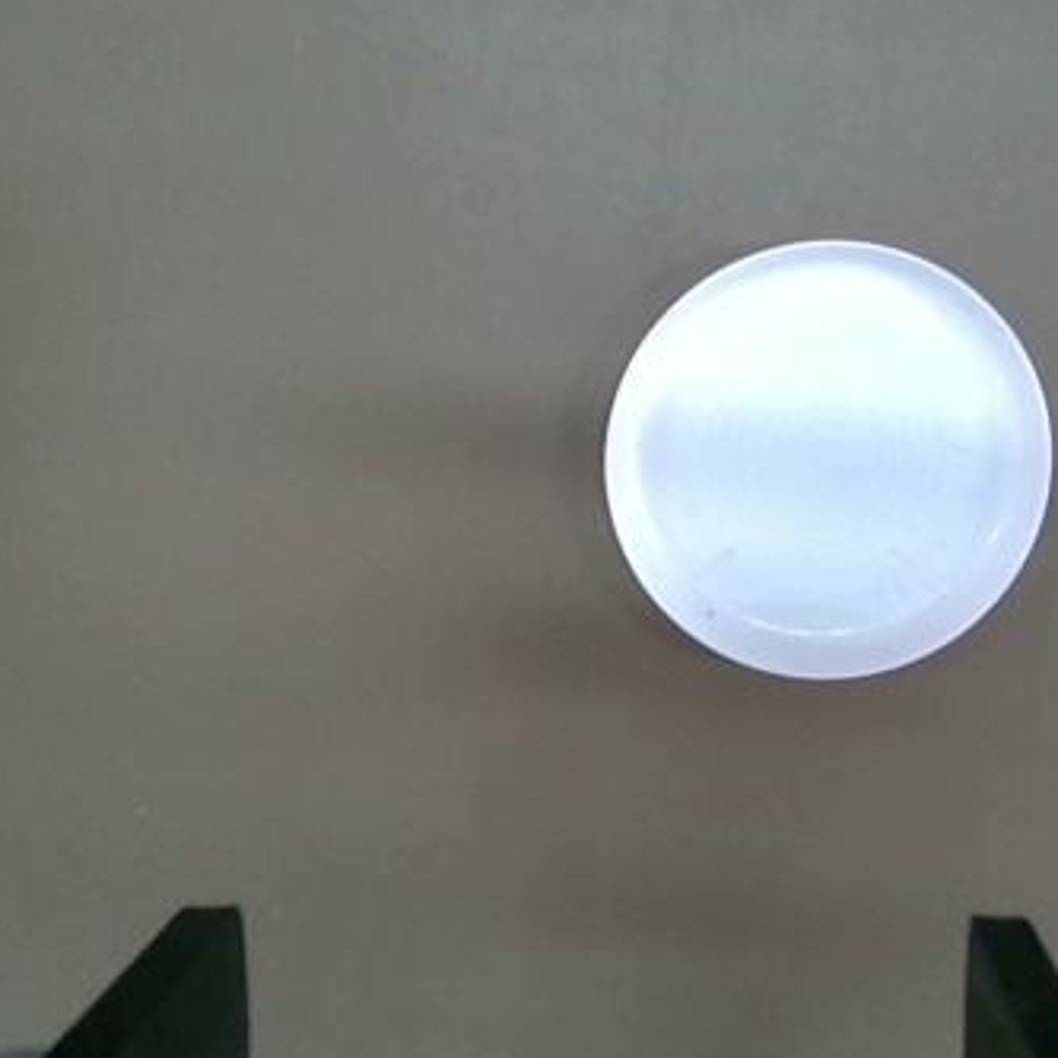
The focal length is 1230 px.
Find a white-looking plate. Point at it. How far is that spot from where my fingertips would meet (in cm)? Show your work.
Where the fingertips would meet: at (619, 945), depth ≈ 16.4 cm
White-looking plate: at (830, 430), depth ≈ 52.1 cm
Forward = object depth - fingertip depth = 52.1 - 16.4 = 35.7 cm
Right of the fingertips ≈ 6.6 cm
Down from the fingertips ≈ -8.8 cm
Total distance = sqrt(forward^2 + right^2 + down^2) = sqrt(35.7^2 + 6.6^2 + (-8.8)^2) = 37.4 cm
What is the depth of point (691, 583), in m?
0.535
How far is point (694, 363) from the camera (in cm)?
51.5
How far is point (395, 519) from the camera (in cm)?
53.4
